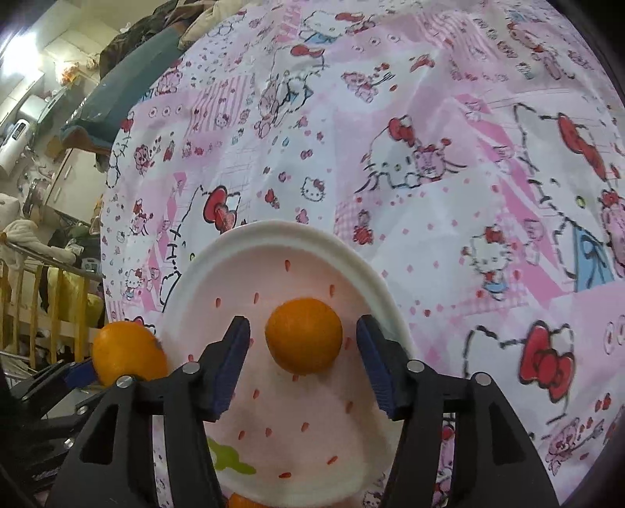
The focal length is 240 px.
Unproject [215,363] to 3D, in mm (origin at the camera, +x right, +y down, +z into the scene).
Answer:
(-33, 40, 82)

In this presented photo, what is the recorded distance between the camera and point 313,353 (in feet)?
0.380

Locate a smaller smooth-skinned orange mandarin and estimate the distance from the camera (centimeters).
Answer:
(304, 335), 11.7 centimeters

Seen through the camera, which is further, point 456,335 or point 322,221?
point 322,221

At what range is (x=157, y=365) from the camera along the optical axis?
128 mm

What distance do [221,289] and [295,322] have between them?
8.8 cm

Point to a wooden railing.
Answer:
[54,296]

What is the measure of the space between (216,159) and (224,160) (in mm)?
14

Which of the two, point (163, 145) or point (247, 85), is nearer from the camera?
point (247, 85)

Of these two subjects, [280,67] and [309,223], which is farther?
[280,67]

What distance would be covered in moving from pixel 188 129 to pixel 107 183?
0.540 ft

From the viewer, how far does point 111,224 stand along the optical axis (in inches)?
11.34

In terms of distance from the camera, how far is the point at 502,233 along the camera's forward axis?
96mm

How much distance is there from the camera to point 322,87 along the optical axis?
6.98 inches

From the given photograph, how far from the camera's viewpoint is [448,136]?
0.417 feet

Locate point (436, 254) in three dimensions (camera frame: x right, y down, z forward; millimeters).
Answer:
(73, -3, 118)

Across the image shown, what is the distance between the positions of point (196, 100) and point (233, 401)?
37.4 cm

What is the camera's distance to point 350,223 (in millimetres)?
148

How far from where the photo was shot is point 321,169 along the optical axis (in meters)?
0.165
